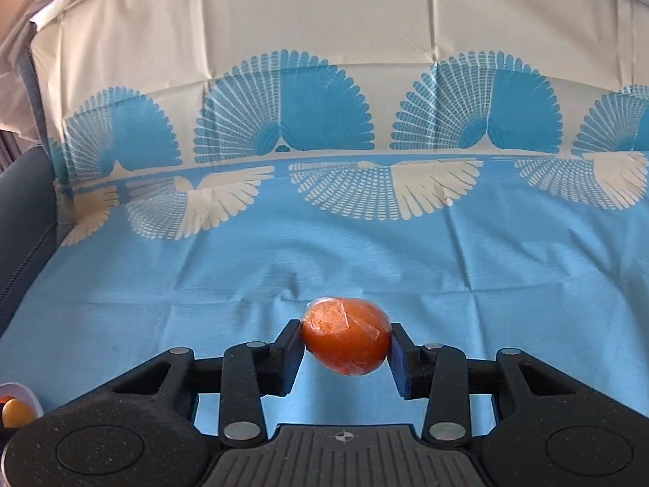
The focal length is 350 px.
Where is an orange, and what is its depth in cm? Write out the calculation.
Pixel: (347, 332)
Endpoints: (345, 374), (347, 298)
Span in the image = sqrt((347 - 345)**2 + (374 - 298)**2) = 76 px
Physical span ~ 3.0 cm
Depth = focal length * physical span / span in the image = 350 * 3.0 / 76 = 13.8 cm
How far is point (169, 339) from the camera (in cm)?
31.9
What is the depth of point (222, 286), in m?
0.362
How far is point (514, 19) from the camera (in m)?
0.371
